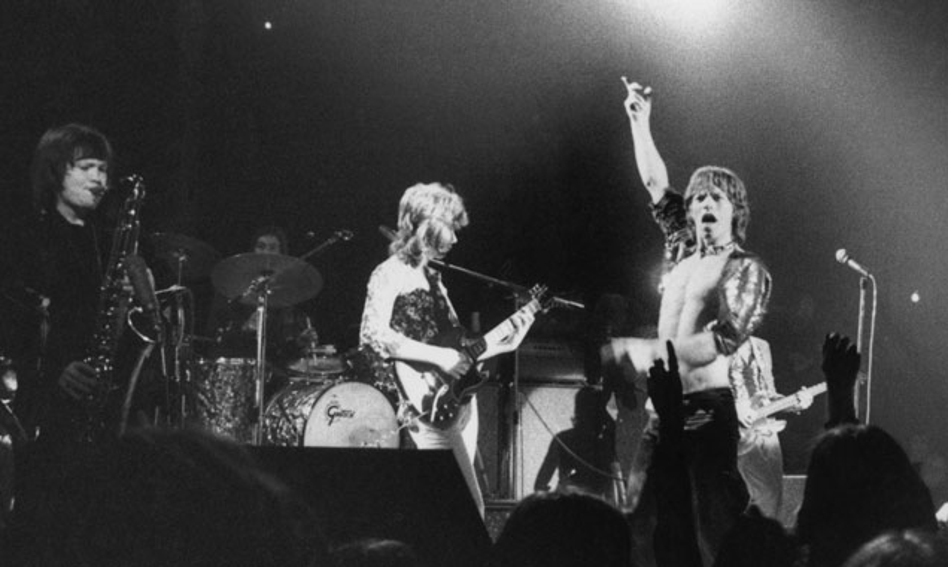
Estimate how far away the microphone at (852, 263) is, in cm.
701.6
